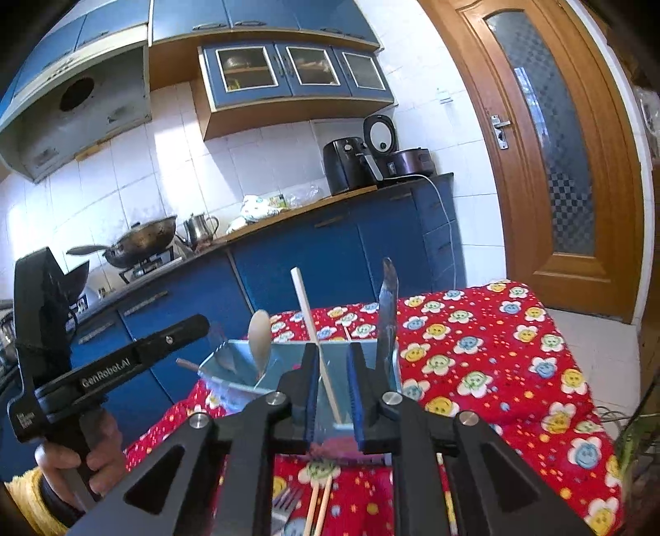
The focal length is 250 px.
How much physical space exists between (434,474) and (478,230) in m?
1.513

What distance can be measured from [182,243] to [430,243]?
3.929ft

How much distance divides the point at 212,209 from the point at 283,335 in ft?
2.905

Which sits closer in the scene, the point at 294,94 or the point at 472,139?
the point at 294,94

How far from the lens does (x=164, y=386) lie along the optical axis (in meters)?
0.601

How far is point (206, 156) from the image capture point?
3.321ft

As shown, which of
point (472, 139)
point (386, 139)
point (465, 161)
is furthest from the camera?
point (386, 139)

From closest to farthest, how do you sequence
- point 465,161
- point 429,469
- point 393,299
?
point 429,469
point 393,299
point 465,161

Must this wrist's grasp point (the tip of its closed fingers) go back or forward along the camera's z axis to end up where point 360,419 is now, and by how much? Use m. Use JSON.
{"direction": "back", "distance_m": 0.056}

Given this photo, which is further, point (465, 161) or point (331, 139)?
point (331, 139)

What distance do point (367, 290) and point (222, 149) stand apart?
0.984 m

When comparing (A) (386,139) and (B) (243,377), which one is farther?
(A) (386,139)

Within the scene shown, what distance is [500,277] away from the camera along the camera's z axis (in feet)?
4.114

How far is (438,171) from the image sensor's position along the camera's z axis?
4.238ft

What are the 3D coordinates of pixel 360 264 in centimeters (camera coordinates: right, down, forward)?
(11.3, -8.1, 95.6)

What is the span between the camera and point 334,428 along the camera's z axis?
0.554 ft

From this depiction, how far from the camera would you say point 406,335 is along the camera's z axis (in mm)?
361

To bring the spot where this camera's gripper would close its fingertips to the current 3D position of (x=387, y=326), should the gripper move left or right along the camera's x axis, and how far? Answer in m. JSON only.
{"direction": "right", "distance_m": 0.040}

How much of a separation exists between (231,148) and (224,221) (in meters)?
0.387

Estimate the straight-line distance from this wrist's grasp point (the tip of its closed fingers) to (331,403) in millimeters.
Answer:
89

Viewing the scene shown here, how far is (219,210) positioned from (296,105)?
0.635m

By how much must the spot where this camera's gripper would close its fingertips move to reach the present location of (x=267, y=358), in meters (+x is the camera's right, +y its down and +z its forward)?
(-0.060, 0.031, 0.094)

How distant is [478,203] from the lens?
118.2cm

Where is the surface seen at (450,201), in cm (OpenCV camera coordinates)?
(67.8, -48.0, 127.0)

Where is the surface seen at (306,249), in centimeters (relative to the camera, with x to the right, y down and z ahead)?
(-8.1, -12.0, 81.8)

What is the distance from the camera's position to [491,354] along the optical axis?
257mm

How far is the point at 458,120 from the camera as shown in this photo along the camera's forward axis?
1.019m
